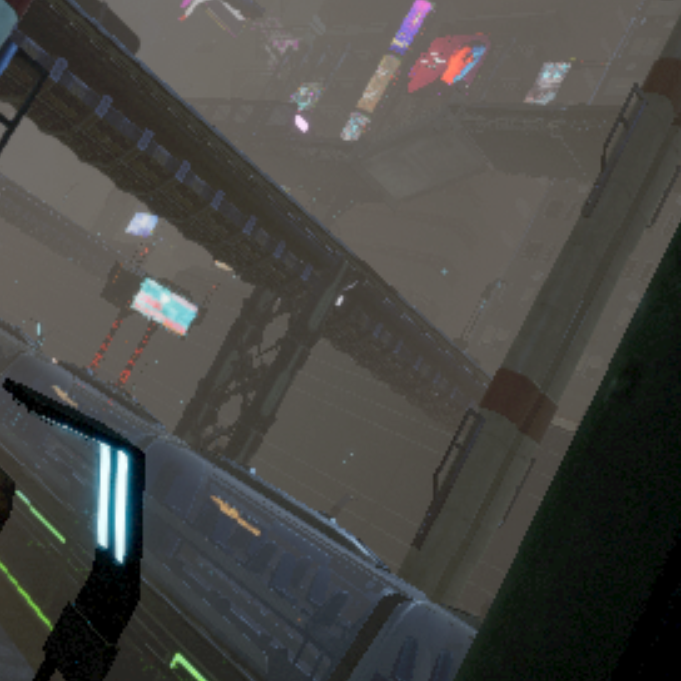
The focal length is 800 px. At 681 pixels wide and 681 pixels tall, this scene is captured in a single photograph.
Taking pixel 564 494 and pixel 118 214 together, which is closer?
pixel 564 494

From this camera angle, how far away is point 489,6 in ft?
214

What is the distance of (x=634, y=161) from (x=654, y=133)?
3.30 feet

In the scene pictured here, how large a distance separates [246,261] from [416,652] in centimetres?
1288

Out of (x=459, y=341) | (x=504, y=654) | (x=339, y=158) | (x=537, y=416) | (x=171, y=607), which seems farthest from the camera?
(x=339, y=158)

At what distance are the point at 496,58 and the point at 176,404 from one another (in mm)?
36279

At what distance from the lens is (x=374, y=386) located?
39.1m

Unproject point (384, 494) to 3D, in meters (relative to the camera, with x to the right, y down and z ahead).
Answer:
(1.87, 6.93, 36.37)

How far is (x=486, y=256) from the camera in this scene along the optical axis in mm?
59440

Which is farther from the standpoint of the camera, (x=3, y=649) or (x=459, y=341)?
(x=459, y=341)

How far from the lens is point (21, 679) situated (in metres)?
16.8

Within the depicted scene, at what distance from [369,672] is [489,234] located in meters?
47.8

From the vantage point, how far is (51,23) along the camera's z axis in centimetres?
1695

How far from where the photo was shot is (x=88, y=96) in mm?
18165

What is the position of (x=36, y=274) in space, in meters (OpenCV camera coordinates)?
(-25.74, -5.59, 65.63)

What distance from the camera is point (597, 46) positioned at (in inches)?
2549

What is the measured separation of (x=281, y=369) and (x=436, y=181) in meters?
29.1

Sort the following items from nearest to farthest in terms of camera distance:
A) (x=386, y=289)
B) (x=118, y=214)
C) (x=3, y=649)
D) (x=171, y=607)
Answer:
1. (x=171, y=607)
2. (x=3, y=649)
3. (x=386, y=289)
4. (x=118, y=214)

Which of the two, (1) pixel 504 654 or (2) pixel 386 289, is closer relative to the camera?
(1) pixel 504 654

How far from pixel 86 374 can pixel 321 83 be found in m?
51.6

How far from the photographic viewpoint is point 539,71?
5729 cm

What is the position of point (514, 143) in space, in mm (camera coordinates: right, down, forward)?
(9205, -10558, 43921)

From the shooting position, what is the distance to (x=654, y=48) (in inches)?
2026
